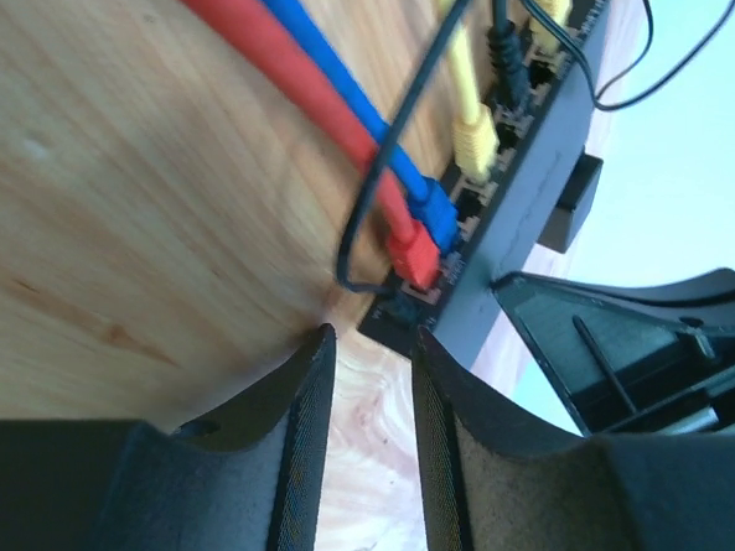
Of point (247, 260) and point (474, 109), nearest the camera position is point (247, 260).
The black plug seen at (503, 51) has a depth from the camera of fifteen centimetres.
From where the picture was taken, point (585, 68) is about eighteen centimetres away.
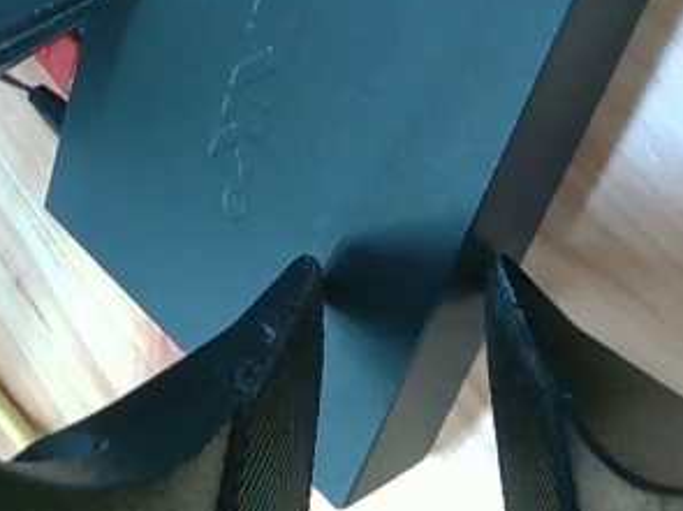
Of point (378, 322) and point (147, 146), nearest the camera position is point (378, 322).
Point (68, 262) has a depth from the camera of twenty-five centimetres.
From where the picture was taken, point (591, 160) is about fourteen centimetres away.
